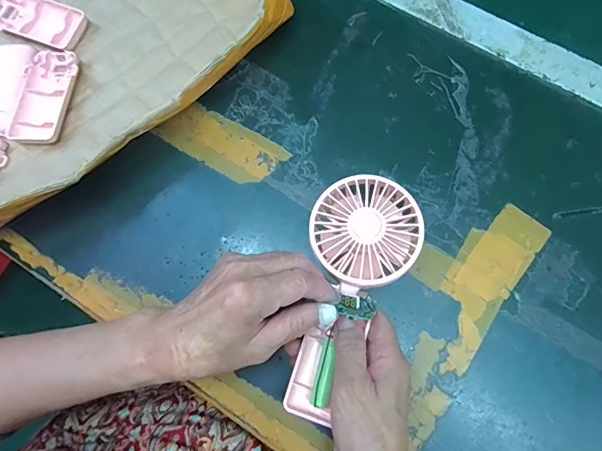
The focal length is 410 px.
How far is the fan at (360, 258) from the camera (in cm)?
30.3
